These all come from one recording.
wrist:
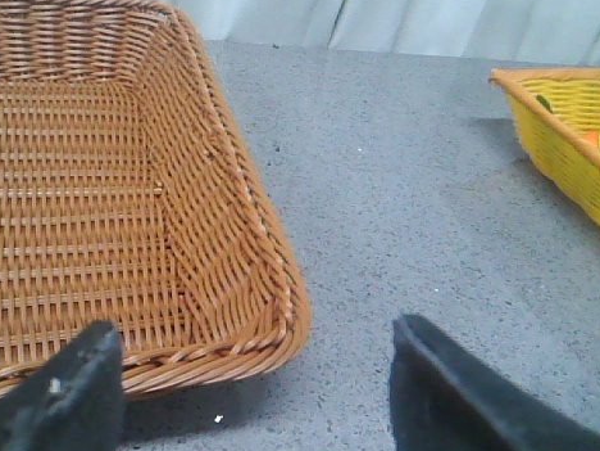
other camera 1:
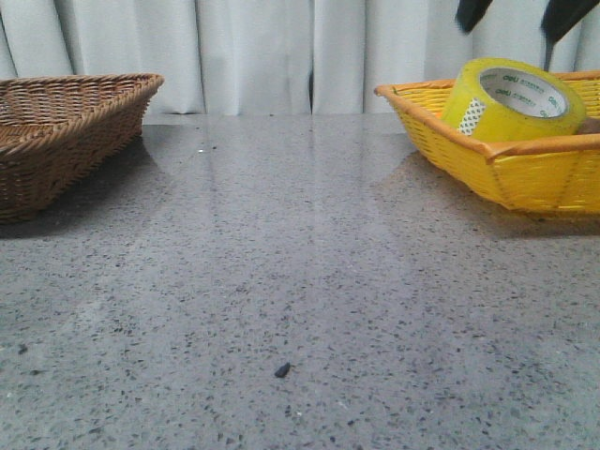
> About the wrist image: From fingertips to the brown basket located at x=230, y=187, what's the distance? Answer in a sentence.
It measures 8.5 inches.
